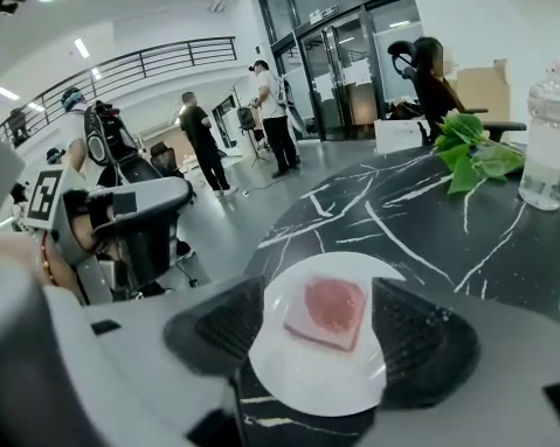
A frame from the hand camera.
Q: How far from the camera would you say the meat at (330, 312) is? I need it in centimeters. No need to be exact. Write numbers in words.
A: Sixteen centimetres
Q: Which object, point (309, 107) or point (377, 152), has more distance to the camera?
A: Point (309, 107)
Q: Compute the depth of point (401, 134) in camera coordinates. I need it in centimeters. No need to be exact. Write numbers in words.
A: One hundred ninety-four centimetres
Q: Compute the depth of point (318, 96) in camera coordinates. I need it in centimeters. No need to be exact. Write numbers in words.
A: Three hundred twenty-six centimetres
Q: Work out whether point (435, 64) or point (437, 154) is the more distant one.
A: Point (435, 64)
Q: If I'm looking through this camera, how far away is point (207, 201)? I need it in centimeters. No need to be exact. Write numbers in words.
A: Two hundred ninety-one centimetres
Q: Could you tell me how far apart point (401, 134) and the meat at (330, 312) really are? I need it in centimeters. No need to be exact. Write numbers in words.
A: Two hundred seventy-nine centimetres
